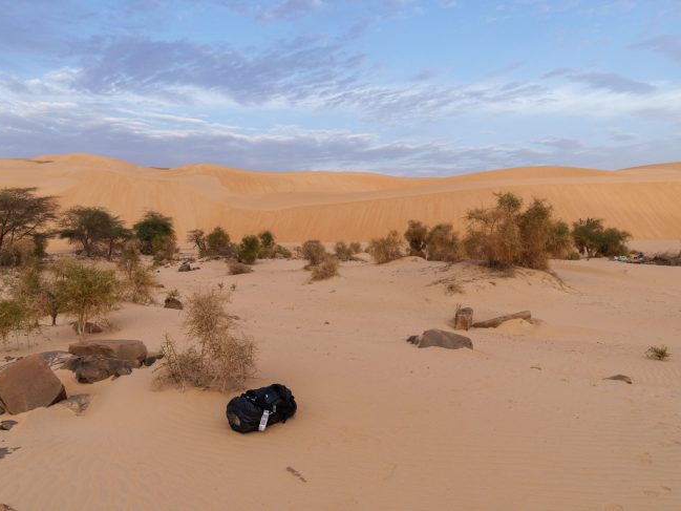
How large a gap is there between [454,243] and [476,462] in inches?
744

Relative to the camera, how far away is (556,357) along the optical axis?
909 cm

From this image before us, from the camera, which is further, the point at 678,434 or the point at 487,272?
the point at 487,272

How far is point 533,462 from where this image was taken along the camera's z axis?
15.3ft

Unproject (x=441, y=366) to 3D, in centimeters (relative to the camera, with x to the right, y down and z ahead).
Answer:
(156, 173, 767)

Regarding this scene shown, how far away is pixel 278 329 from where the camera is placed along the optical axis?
35.8ft

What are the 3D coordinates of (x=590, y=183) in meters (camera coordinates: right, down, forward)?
(27.06, -7.85, 54.10)

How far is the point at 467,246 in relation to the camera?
1782cm

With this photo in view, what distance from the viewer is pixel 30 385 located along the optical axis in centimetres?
613

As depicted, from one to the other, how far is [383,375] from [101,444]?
3.75 m

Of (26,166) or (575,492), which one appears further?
(26,166)

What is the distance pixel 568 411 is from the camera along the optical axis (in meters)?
5.85

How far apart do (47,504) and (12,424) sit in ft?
6.68

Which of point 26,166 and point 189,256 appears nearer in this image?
point 189,256

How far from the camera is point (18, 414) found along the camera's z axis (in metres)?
5.88

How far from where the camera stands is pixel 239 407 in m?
5.42

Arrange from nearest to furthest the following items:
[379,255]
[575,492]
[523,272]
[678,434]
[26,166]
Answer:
[575,492]
[678,434]
[523,272]
[379,255]
[26,166]

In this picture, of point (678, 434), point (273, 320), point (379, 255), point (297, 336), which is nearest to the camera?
point (678, 434)

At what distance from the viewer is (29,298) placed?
404 inches

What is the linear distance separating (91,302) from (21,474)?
548cm

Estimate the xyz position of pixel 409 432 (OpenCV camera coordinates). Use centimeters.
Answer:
(75, 192, 534)

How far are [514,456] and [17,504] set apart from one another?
451cm

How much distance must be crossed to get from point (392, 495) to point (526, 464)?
1.35 meters
